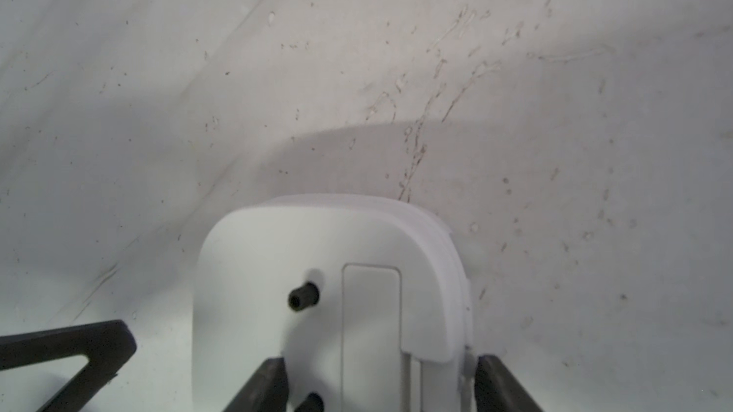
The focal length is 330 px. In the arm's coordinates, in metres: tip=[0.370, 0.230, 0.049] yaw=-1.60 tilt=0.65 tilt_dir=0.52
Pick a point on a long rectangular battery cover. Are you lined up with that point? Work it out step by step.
Long rectangular battery cover: at (372, 331)
Spot straight below the gripper: (380, 374)
Gap right in the picture ≈ 0.000 m
Gap up in the picture ≈ 0.013 m
Picture right, in the arm's axes = (cos(yaw), sin(yaw)) = (cos(-1.60), sin(-1.60)) = (-0.029, -1.000)
Picture up, in the arm's axes = (-sin(yaw), cos(yaw)) = (1.000, -0.029)
Move = gap right × picture right + gap up × picture up = 0.000 × (-0.029, -1.000) + 0.013 × (1.000, -0.029) = (0.013, 0.000) m
New position = tip + move = (0.370, 0.230) + (0.013, 0.000) = (0.383, 0.230) m
Length of the move = √(0.013² + 0.000²) = 0.013 m
Lined up (within 0.02 m)? 0.013 < 0.02, so yes
